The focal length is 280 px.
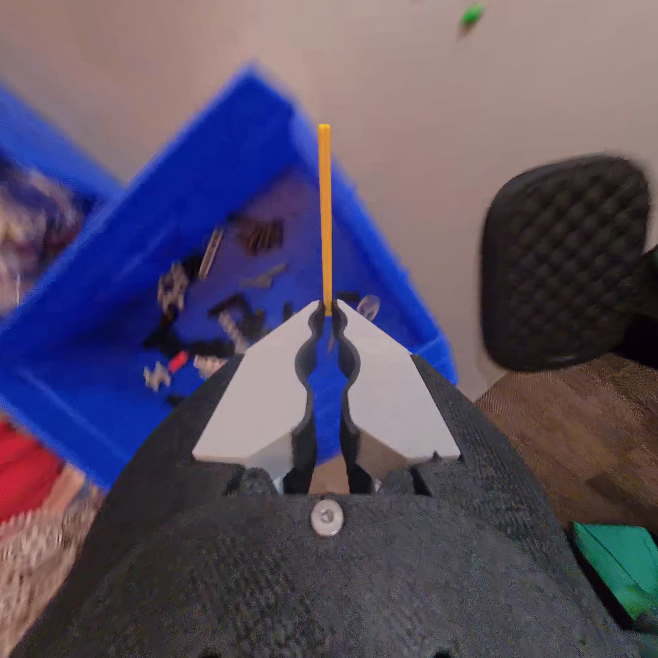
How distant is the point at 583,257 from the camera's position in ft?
0.761

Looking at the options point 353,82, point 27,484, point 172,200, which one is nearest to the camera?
point 172,200

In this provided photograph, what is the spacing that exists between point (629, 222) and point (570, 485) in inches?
61.17

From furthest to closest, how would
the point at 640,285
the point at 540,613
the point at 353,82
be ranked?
1. the point at 640,285
2. the point at 353,82
3. the point at 540,613

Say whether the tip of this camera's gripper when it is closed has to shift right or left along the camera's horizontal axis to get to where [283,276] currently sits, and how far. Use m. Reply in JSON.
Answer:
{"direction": "left", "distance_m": 0.043}

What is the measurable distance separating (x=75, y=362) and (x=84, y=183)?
0.160m

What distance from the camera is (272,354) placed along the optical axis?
9.5 centimetres

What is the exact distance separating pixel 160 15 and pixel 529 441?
156.9 cm

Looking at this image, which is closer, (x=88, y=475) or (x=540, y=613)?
(x=540, y=613)

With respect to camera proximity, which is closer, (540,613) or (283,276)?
(540,613)

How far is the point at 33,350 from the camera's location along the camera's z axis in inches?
8.86

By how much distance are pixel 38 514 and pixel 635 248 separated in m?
0.538

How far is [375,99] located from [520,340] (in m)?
0.243

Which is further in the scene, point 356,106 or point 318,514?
point 356,106

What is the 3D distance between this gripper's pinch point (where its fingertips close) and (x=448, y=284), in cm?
16.0

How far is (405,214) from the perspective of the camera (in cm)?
24.4

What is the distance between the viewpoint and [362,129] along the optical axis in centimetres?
22.4

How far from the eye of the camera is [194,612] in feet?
0.131

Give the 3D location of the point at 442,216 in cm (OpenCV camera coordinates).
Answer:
(10.0, -9.9, 24.3)

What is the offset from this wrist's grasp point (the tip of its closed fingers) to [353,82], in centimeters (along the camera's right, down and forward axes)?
(1.9, -17.7, 6.1)

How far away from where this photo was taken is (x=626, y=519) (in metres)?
1.287

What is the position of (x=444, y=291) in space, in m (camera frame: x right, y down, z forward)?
(0.111, -0.036, 0.265)

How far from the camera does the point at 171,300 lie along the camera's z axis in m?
0.270

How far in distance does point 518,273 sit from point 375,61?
203 millimetres

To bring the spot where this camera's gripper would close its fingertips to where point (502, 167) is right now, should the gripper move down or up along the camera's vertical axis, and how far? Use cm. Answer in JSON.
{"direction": "up", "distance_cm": 12.0}

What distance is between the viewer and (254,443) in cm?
6.7

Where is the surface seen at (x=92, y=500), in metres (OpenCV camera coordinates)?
(-0.220, 0.159, 0.256)
